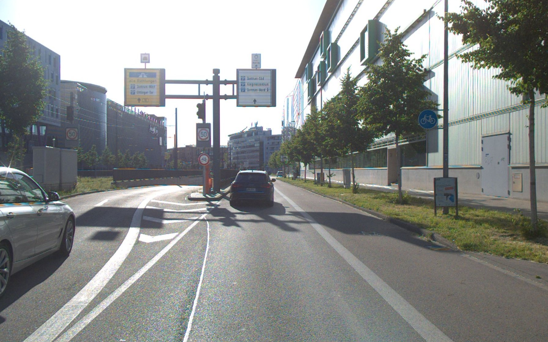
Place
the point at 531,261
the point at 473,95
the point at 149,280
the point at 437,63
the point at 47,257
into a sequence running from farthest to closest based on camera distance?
the point at 437,63
the point at 473,95
the point at 531,261
the point at 47,257
the point at 149,280

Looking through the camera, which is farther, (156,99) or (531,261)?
(156,99)

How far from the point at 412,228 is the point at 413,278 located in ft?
20.7

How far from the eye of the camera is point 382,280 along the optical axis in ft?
23.4

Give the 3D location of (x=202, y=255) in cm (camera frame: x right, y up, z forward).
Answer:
(-130, -146, 896)

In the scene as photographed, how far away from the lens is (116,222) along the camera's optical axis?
1327 centimetres

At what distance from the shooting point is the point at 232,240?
10719 mm

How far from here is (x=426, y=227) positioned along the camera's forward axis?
41.1ft

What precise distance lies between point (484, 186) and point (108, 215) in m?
17.5

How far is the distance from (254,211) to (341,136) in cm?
1382

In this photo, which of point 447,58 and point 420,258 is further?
point 447,58

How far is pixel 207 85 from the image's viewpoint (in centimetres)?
3209

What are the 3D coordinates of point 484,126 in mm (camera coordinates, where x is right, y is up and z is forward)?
(10209, 2027, 23825)

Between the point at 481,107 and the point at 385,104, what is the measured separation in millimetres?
7121

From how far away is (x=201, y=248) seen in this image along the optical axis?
9538 mm

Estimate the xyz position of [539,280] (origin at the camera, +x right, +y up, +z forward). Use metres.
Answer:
(3.93, -1.54, 7.31)

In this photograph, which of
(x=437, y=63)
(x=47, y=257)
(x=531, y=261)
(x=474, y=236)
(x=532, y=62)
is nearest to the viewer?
(x=47, y=257)

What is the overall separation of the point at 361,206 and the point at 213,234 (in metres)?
10.1

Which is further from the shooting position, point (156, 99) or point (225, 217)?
point (156, 99)

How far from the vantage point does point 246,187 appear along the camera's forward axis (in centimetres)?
1935

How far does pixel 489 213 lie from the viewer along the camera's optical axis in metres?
14.9

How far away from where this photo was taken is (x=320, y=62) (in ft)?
258

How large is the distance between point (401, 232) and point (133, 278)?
784 cm
